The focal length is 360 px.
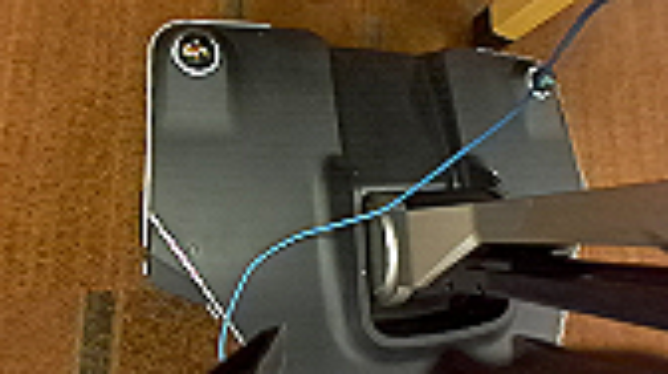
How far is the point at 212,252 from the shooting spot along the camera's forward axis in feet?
1.270

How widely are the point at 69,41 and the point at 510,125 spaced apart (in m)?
0.782

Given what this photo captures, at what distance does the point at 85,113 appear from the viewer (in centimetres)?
64.6

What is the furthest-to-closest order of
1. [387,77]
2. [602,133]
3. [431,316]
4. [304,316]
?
1. [602,133]
2. [387,77]
3. [431,316]
4. [304,316]

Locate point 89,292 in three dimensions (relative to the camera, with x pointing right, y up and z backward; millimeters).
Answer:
(-413, -178, -609)

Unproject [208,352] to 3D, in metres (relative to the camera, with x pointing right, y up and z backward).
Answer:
(-0.224, -0.295, -0.646)

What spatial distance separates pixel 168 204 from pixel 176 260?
60 mm

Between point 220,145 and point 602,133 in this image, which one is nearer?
point 220,145

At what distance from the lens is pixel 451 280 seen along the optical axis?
1.111ft

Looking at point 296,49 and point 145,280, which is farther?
point 145,280

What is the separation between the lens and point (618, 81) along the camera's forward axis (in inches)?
42.33

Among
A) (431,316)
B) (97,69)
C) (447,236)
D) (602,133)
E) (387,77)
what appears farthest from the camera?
(602,133)

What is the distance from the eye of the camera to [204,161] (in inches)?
16.04

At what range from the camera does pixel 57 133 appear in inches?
24.79

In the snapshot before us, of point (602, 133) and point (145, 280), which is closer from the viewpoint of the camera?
point (145, 280)

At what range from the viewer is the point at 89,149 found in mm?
639

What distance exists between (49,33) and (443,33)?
2.746ft

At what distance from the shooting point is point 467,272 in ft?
1.080

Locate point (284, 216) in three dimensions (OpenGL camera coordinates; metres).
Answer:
(-0.057, -0.034, -0.416)

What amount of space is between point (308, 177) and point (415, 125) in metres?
0.209

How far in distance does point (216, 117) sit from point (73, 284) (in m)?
0.427

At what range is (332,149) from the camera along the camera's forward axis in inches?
17.69

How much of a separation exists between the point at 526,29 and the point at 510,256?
74.6 centimetres
